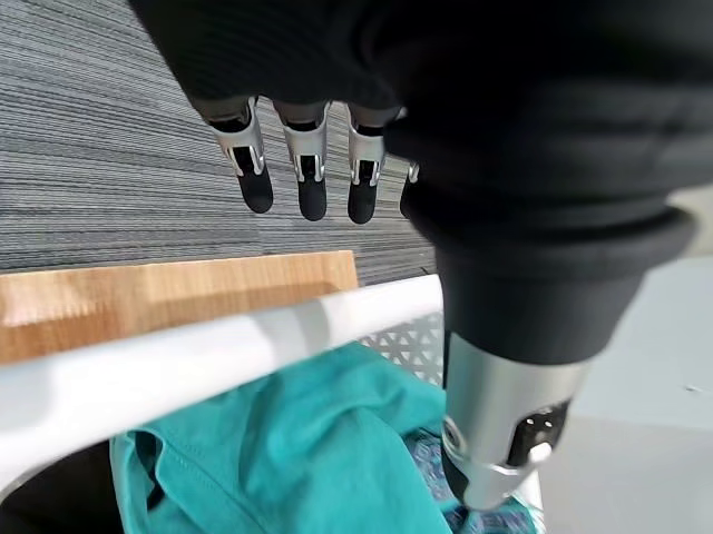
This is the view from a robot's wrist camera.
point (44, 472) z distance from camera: 105 millimetres
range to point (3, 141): 398 millimetres
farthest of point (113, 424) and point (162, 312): point (162, 312)
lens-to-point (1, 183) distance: 396 millimetres
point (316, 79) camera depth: 70 millimetres
